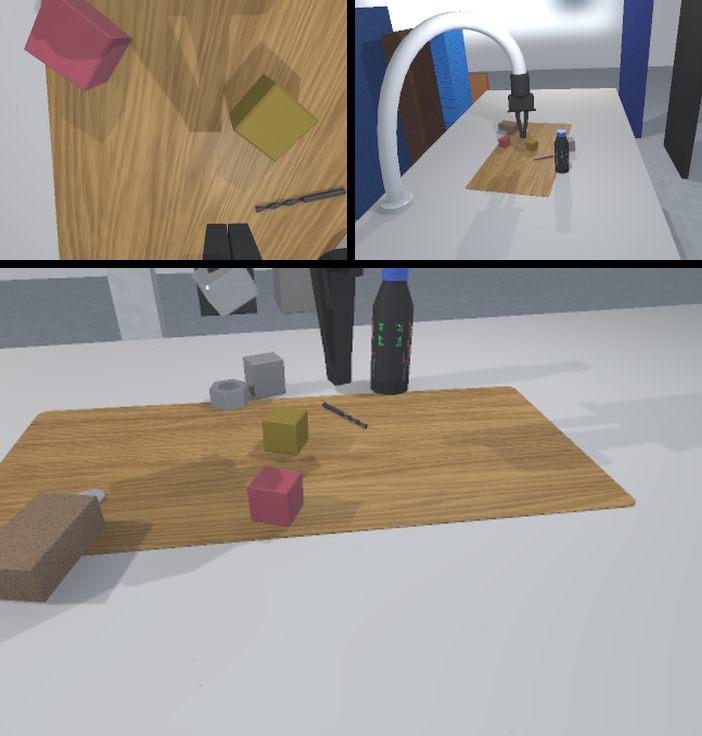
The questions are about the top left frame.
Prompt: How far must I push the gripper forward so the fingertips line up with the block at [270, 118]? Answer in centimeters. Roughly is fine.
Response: 3

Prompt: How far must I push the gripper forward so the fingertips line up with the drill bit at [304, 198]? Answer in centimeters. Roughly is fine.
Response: 7

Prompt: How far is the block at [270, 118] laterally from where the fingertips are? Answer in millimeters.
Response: 25 to the right

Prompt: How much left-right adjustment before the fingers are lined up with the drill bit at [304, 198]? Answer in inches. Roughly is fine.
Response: 3 to the right

